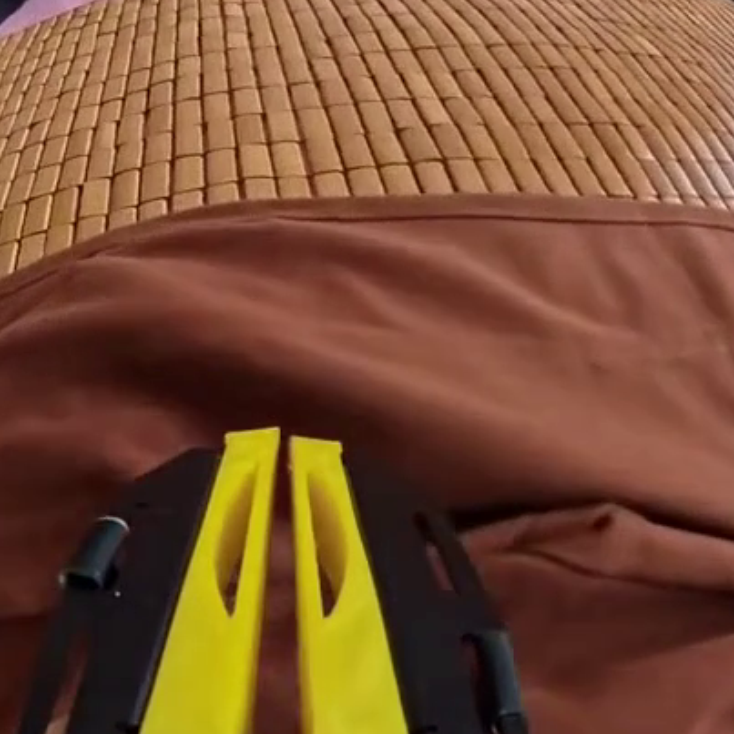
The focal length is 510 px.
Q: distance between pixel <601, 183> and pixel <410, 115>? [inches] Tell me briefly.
About 5.1 inches, straight-line.
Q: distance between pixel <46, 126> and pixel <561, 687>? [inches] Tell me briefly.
About 18.4 inches, straight-line.
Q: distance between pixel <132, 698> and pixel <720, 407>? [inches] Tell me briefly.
About 11.1 inches, straight-line.
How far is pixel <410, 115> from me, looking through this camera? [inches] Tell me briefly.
12.7 inches, roughly.
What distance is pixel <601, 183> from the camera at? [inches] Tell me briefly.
Roughly 12.2 inches.
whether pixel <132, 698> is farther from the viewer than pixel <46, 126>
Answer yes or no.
No
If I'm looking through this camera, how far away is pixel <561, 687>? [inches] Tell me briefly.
Somewhere near 6.2 inches.
